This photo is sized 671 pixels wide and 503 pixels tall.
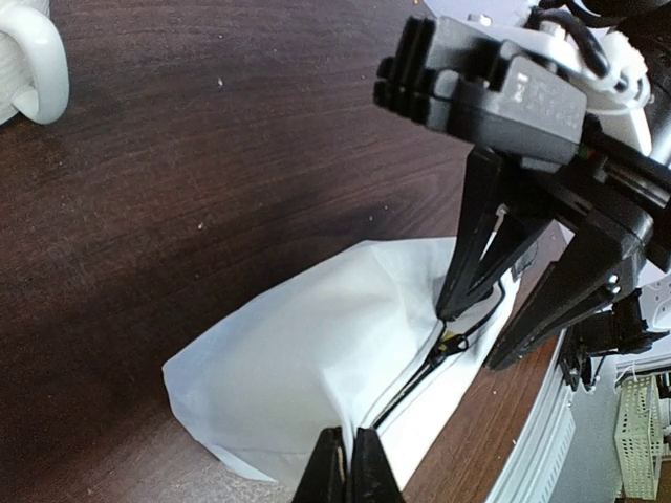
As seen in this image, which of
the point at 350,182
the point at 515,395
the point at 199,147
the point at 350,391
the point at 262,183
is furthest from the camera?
the point at 515,395

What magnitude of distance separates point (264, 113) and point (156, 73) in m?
0.08

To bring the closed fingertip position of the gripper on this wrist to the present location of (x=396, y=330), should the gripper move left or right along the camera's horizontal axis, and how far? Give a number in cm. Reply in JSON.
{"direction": "right", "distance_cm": 1.8}

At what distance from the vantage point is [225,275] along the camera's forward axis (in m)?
0.19

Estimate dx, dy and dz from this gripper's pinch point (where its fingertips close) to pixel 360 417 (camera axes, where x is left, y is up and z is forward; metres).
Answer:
(-0.004, 0.007, 0.005)

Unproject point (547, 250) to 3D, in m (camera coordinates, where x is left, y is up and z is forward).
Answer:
(-0.314, 0.017, 0.484)

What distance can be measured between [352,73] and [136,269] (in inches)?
10.68

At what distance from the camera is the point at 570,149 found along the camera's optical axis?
0.08 metres

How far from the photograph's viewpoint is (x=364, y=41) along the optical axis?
351mm

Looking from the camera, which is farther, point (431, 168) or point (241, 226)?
point (431, 168)

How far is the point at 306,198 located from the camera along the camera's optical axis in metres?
0.24

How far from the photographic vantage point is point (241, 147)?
216mm

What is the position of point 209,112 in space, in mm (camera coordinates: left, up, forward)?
(89, 99, 207)

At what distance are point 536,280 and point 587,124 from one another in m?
0.37

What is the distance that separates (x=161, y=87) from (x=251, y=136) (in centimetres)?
7.1

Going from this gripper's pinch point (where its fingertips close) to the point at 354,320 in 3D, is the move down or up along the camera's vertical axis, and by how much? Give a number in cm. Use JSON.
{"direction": "up", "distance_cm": 3.2}

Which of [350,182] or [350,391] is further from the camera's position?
[350,182]

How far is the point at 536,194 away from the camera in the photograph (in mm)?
144

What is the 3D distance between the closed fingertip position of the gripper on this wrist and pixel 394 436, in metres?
0.03

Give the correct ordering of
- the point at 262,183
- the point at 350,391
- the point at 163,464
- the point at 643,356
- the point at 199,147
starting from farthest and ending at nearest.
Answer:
the point at 643,356, the point at 262,183, the point at 199,147, the point at 163,464, the point at 350,391

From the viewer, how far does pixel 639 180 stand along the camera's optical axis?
0.09 meters

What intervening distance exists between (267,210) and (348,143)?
4.10 inches

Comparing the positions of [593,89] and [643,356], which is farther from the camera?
[643,356]

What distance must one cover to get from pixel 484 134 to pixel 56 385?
0.616 ft

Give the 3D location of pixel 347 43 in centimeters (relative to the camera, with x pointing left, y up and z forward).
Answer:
(-0.3, 23.4, 32.9)

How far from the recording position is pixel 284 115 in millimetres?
246

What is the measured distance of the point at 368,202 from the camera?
0.27 m
